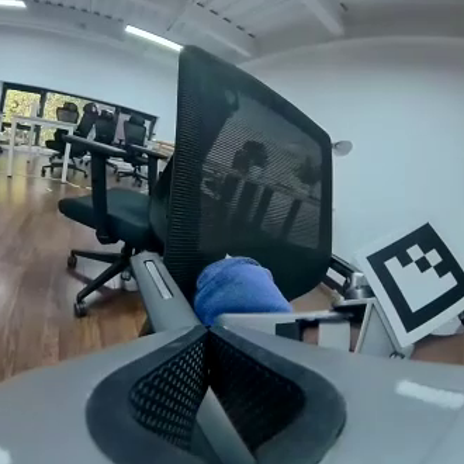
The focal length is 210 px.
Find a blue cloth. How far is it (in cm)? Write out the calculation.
Pixel: (232, 284)
Edges: (196, 295), (274, 282)
Span in pixels = sqrt((274 - 196)**2 + (295 - 282)**2) = 79 px
Physical span ~ 7.7 cm
Depth = focal length * physical span / span in pixels = 210 * 7.7 / 79 = 20.5 cm
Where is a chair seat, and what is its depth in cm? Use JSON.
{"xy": [128, 208], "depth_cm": 94.6}
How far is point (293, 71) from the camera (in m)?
2.442
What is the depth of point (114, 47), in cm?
325.3
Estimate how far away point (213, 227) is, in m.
0.309
